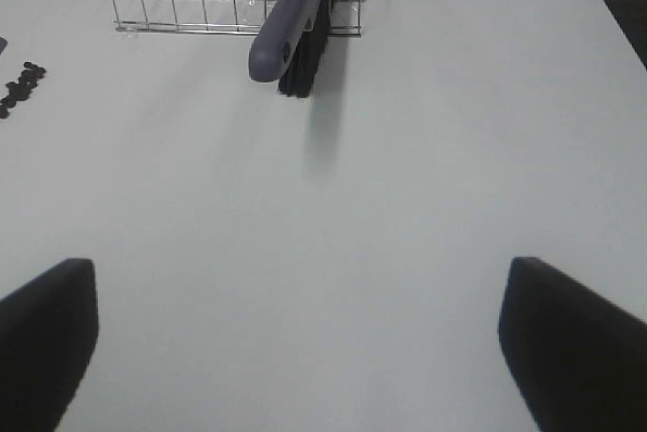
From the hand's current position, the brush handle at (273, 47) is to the left.
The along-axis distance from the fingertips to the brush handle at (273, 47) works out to 30 centimetres.
